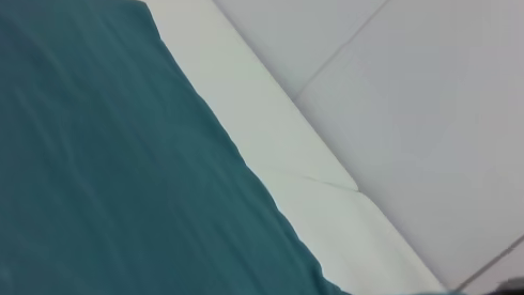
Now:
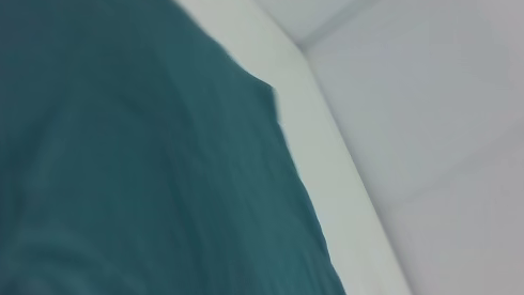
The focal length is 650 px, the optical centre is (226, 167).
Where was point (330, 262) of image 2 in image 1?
[245, 164]
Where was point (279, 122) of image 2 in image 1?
[161, 39]
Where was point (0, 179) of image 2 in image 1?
out of view
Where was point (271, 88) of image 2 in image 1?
[143, 4]
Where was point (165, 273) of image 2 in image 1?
[40, 240]
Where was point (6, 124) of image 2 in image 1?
out of view
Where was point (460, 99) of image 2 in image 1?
out of view
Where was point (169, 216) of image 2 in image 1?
[35, 177]
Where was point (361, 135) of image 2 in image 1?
[258, 25]
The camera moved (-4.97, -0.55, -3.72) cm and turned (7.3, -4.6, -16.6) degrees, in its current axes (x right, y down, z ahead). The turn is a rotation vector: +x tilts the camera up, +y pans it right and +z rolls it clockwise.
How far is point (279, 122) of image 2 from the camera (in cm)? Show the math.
In image 1: (161, 39)
Lens distortion: small
With the camera's turn undone = (161, 39) rotated by (-7.3, 4.6, 16.6) degrees = (240, 117)
Shift in x = 240 - 279 = -39 px
Pixels from centre = 240 - 226 = 14 px
Depth = (focal length × move right - pixels from centre × move ahead) / shift = (650 × (-4.97) - 14 × (-3.72)) / (-39) = (-3230.5 - (-52.08)) / (-39) = -3178.42 / (-39) = 81.5 cm
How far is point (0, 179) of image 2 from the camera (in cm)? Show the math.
In image 1: out of view, so can't triangulate
Estimated depth ≈ 30.9 cm
